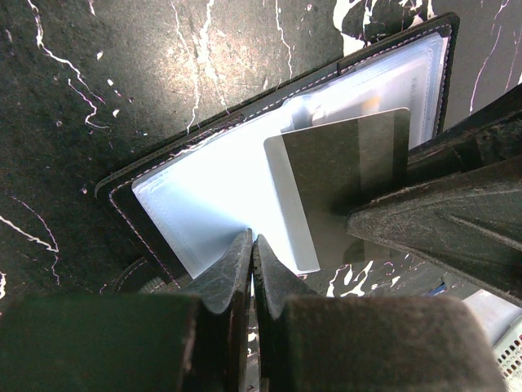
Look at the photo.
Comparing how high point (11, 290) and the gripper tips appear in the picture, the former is lower.
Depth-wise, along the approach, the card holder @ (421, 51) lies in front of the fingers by 4.7 centimeters.
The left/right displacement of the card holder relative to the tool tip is 6.9 centimeters to the right.
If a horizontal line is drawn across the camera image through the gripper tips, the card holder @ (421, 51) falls above it.
